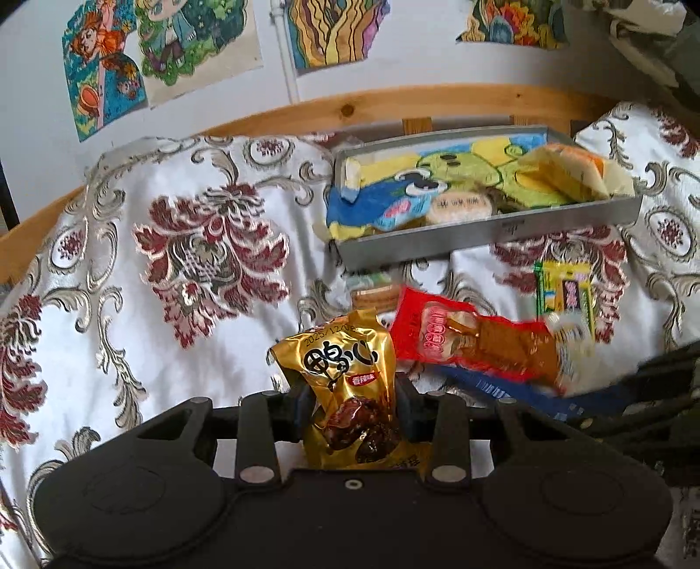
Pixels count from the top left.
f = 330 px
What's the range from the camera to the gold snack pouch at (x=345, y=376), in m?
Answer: I'd say 0.144 m.
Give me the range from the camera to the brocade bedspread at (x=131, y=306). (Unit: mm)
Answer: I'd say 252 mm.
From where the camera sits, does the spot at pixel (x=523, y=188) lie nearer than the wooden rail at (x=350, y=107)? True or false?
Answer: true
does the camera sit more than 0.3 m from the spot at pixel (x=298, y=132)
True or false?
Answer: true
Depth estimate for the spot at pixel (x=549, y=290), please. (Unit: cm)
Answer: Roughly 24.9 cm from the viewpoint.
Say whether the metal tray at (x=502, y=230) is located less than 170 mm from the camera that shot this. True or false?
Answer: false
